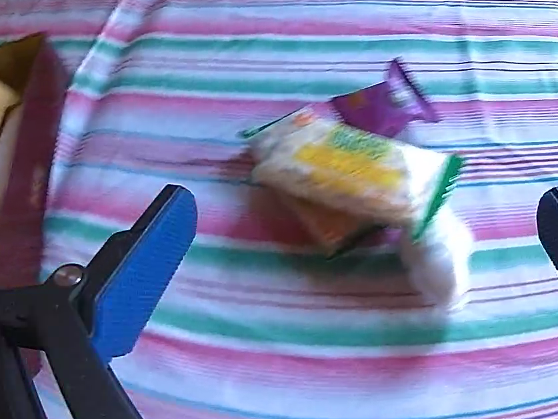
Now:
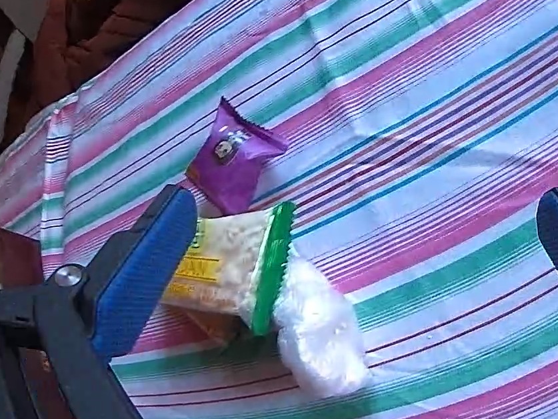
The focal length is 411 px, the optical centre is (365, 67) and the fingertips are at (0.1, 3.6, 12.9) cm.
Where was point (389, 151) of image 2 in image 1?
[507, 158]
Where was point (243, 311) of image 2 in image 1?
[411, 221]
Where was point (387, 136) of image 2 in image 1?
[508, 148]
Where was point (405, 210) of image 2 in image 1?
[509, 200]
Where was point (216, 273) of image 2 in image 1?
[394, 183]
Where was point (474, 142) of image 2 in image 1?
out of view
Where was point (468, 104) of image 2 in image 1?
out of view
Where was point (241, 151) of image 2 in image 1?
[405, 105]
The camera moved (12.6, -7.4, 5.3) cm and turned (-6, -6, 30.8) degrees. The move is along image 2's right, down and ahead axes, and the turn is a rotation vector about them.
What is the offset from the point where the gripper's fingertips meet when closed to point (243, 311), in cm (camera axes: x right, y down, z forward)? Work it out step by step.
Same point in image 1: (411, 221)
Lens distortion: too large to triangulate
Depth ≈ 14.5 cm
Right of the camera ≈ -5.2 cm
Down from the camera ≈ 10.3 cm
From the fingertips = (right, down, depth) - fingertips = (-5.2, 10.3, 14.5) - (0.1, 3.6, 12.9) = (-5.3, 6.7, 1.6) cm
Between the fingers? no
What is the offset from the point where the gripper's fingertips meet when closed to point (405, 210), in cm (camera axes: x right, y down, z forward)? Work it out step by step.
Same point in image 1: (509, 200)
Lens distortion: too large to triangulate
Depth ≈ 18.8 cm
Right of the camera ≈ 1.9 cm
Down from the camera ≈ 6.9 cm
From the fingertips = (right, down, depth) - fingertips = (1.9, 6.9, 18.8) - (0.1, 3.6, 12.9) = (1.8, 3.3, 5.9) cm
Between the fingers? no
